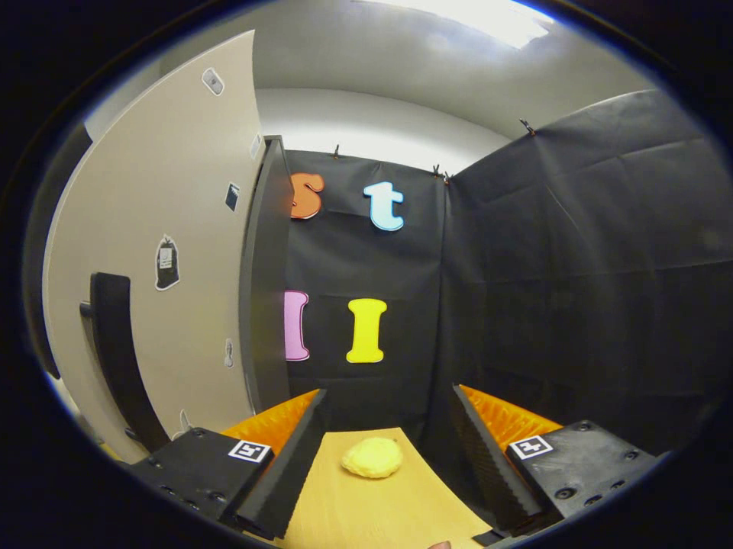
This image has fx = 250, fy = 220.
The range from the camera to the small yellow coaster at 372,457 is 0.460 metres.
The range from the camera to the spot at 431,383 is 1.003 metres.
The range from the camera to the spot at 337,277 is 0.945 metres.
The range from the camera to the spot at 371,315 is 0.971 metres.
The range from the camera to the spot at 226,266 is 0.308 metres.
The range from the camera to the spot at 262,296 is 0.428 metres.
